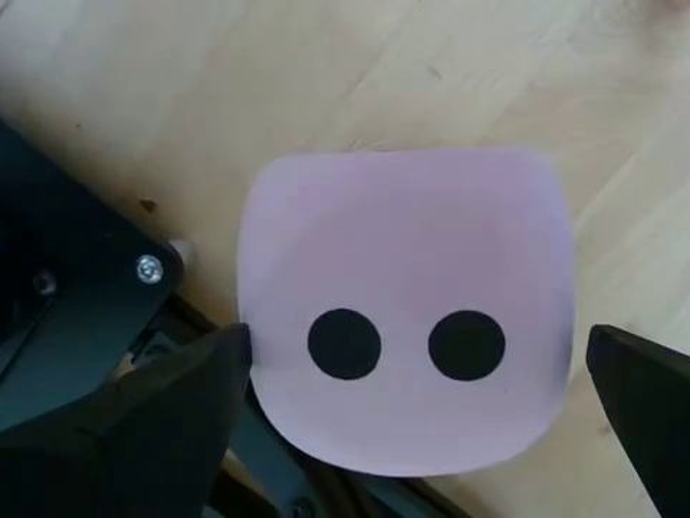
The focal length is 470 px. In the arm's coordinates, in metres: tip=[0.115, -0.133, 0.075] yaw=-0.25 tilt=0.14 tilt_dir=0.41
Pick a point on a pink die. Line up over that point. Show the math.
Pink die: pixel (407, 305)
Where the gripper would land: (412, 342)
Offset right in the image ≈ -0.001 m
Offset up in the image ≈ 0.009 m
Image right, in the arm's axes = (cos(yaw), sin(yaw)) = (cos(-0.25), sin(-0.25)) = (0.969, -0.247)
Image up, in the arm's axes = (-sin(yaw), cos(yaw)) = (0.247, 0.969)
Move = offset right × image right + offset up × image up = -0.001 × (0.969, -0.247) + 0.009 × (0.247, 0.969) = (0.001, 0.009) m
New position = tip + move = (0.115, -0.133) + (0.001, 0.009) = (0.116, -0.124) m
Length of the move = √(0.001² + 0.009²) = 0.009 m
Lined up before moving (within 0.02 m)? 0.009 < 0.02, so yes
